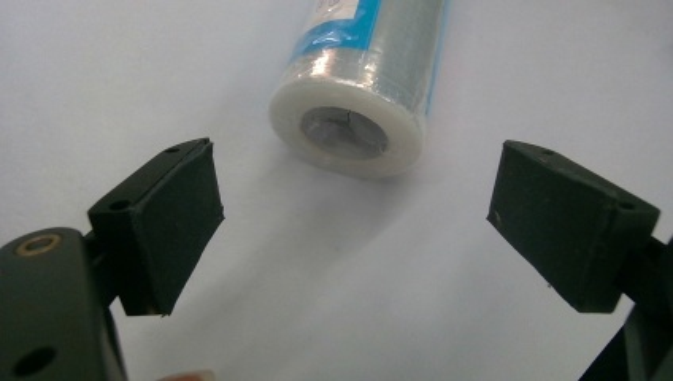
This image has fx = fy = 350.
i need the depth for the point at 313,186
(Unit: centimeters)
Answer: 15.6 centimetres
What's the depth to the roll @ 348,119? (Unit: centimeters)
Answer: 13.3 centimetres
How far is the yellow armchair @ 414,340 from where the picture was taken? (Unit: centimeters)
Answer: This image doesn't seem to have a yellow armchair in it.
